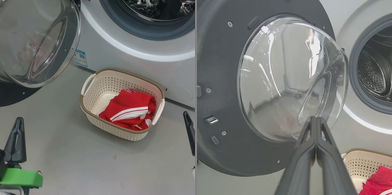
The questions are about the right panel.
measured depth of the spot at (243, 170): 0.276 meters
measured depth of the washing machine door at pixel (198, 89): 0.212 meters
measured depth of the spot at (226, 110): 0.242 meters
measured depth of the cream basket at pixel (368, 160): 0.541 meters
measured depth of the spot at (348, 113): 0.556 meters
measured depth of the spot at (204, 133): 0.225 meters
